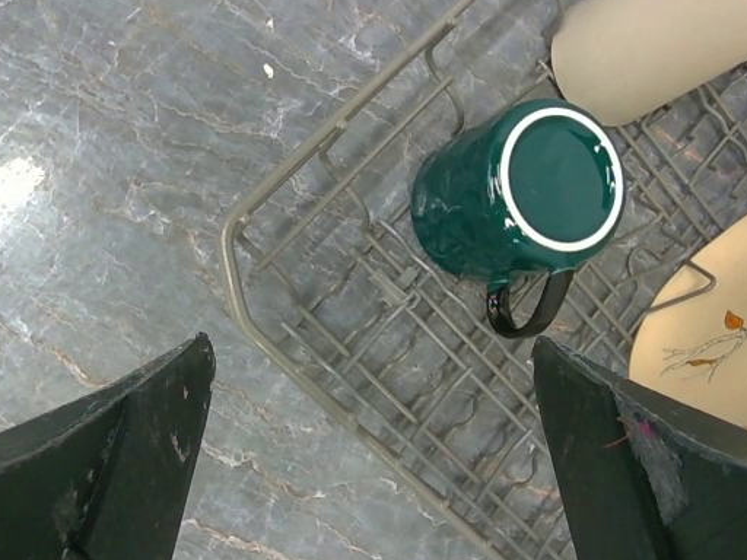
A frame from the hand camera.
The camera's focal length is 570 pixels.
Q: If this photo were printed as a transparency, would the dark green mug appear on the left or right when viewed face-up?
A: right
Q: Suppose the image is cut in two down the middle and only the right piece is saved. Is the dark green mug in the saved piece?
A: yes
